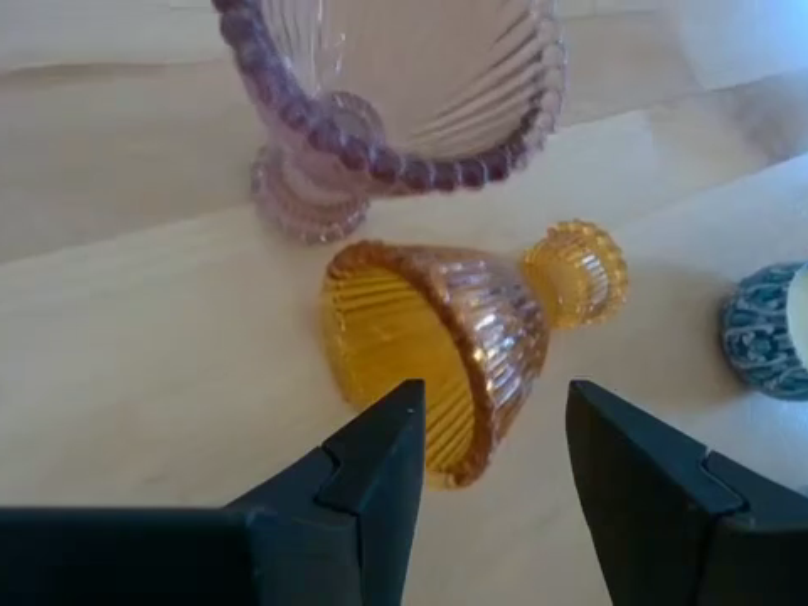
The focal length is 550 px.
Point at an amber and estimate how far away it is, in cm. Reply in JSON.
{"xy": [441, 313], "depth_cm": 12.5}
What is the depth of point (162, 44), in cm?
16.8
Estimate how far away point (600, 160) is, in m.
0.239
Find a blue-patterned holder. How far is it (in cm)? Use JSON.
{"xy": [760, 347], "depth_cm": 22.9}
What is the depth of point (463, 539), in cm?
18.2
